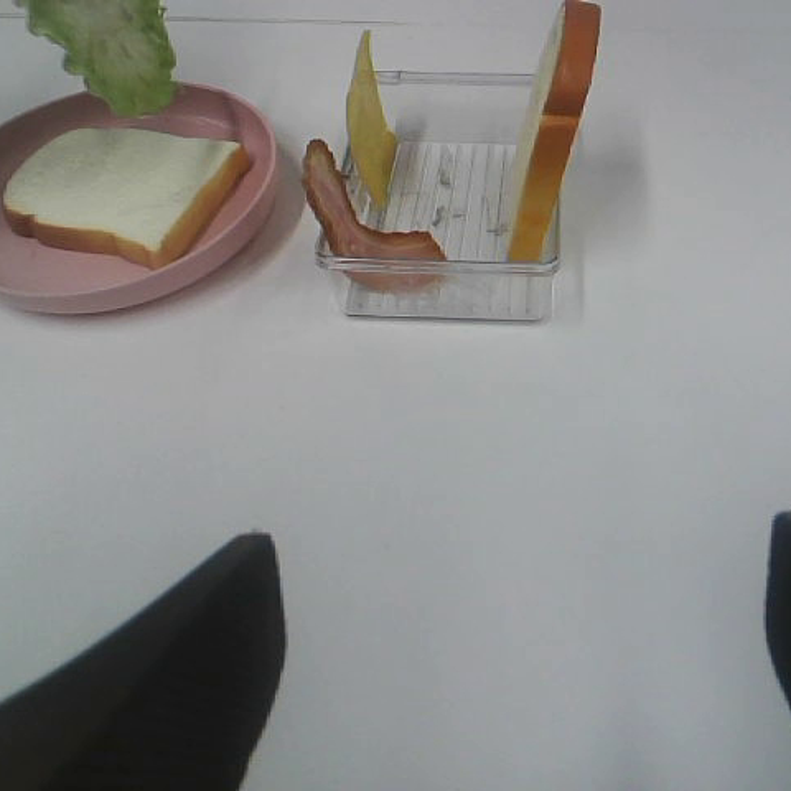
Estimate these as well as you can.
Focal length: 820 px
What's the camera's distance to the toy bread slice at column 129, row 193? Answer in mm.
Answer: 504 mm
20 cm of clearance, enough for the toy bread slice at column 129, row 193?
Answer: Yes
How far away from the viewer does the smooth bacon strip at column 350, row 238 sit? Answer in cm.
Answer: 44.9 cm
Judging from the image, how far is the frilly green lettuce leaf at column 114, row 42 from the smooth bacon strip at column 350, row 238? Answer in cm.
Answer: 17.8 cm
